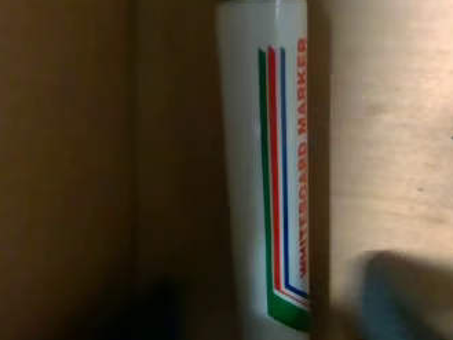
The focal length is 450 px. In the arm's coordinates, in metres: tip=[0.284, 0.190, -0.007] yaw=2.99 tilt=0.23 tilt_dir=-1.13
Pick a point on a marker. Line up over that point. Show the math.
Marker: at (263, 10)
Where the gripper would land: (269, 307)
Gap right in the image: about 0.000 m
Gap up in the image: about 0.060 m
Image right, in the arm's axes = (cos(yaw), sin(yaw)) = (cos(2.99), sin(2.99)) = (-0.989, 0.151)
Image up, in the arm's axes = (-sin(yaw), cos(yaw)) = (-0.151, -0.989)
Move = gap right * image right + gap up * image up = 0.000 * (-0.989, 0.151) + 0.060 * (-0.151, -0.989) = (-0.009, -0.059) m
New position = tip + move = (0.284, 0.190) + (-0.009, -0.059) = (0.275, 0.131) m
Length of the move = sqrt((-0.009)^2 + (-0.059)^2) = 0.060 m
Lined up before moving (within 0.02 m)? 0.060 >= 0.02, so no
